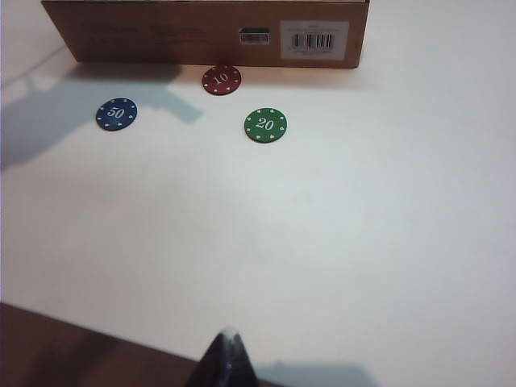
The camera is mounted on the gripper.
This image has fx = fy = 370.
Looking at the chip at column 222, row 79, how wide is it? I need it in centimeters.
3.9 centimeters
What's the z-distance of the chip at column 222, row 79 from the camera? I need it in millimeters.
360 millimeters
